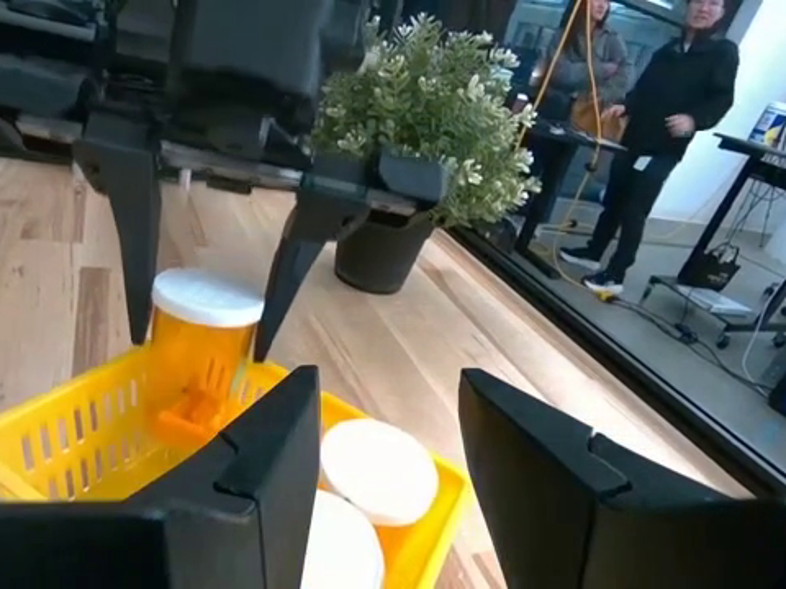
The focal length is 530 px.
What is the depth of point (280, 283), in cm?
21.9
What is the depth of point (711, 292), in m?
3.09
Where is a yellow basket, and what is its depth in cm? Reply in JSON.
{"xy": [69, 449], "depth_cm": 21.0}
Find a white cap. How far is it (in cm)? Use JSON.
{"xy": [197, 296], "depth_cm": 20.2}
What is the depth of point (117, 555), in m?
0.04
